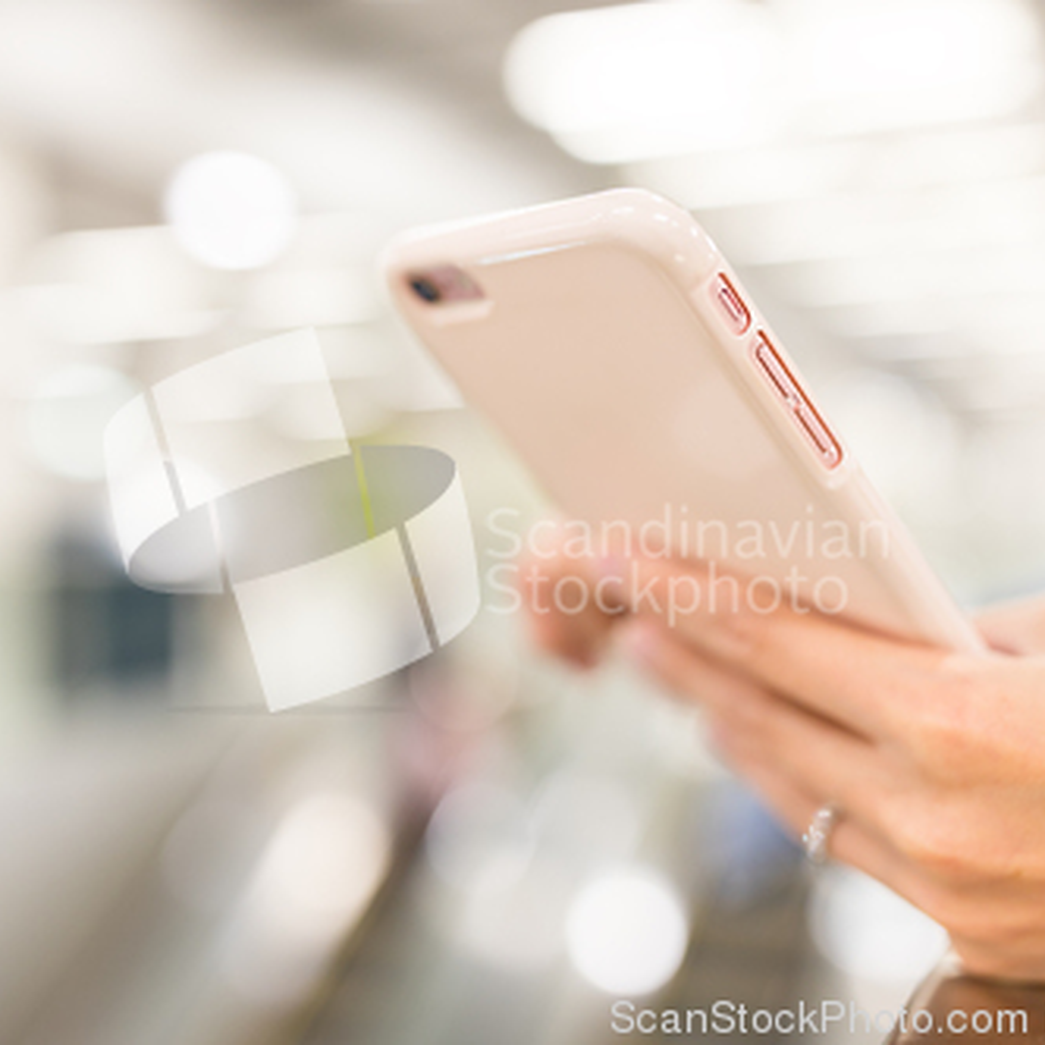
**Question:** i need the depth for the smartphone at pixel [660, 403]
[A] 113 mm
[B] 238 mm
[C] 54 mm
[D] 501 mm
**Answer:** B

